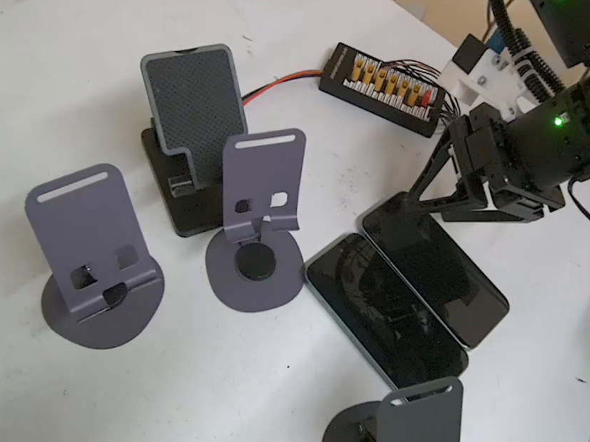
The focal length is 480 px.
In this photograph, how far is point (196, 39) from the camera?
543mm

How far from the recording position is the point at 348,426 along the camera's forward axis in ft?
1.15

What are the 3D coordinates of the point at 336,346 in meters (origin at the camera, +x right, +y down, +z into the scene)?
(0.035, 0.095, 0.382)

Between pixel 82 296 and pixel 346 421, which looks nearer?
pixel 82 296

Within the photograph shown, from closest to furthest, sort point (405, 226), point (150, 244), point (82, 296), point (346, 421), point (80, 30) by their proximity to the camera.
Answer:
point (82, 296) < point (346, 421) < point (150, 244) < point (405, 226) < point (80, 30)

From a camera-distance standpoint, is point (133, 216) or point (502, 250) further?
point (502, 250)

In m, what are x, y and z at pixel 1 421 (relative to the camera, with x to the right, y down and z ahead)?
(-0.190, 0.123, 0.321)

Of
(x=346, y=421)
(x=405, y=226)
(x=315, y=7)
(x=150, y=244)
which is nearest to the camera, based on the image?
(x=346, y=421)

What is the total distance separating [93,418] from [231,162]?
0.19 meters

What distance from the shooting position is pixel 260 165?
1.084ft

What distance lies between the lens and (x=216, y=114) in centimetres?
36.7

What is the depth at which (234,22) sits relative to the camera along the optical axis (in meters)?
0.57

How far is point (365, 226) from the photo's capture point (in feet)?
1.46

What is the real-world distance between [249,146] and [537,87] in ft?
0.79

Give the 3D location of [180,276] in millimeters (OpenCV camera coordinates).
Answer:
(-91, 43, 394)

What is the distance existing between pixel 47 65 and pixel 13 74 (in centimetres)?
3.1

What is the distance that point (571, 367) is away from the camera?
40.5 cm

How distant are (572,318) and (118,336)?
39.8 cm

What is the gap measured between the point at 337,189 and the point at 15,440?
1.027 feet

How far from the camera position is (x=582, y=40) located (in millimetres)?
294

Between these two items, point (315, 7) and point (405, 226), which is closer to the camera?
point (405, 226)

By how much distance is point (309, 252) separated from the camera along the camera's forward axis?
42.5 cm

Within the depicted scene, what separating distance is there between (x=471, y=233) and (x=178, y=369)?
0.30 m
